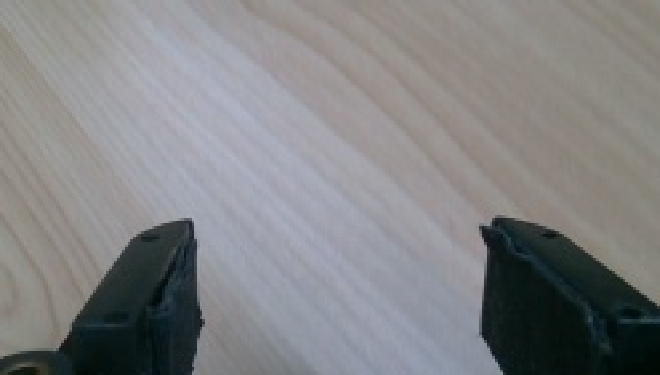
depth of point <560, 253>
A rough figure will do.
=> 9 cm
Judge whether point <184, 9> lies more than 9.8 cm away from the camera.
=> yes
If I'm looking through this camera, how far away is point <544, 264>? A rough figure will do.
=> 8 cm
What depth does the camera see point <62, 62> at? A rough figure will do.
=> 17 cm
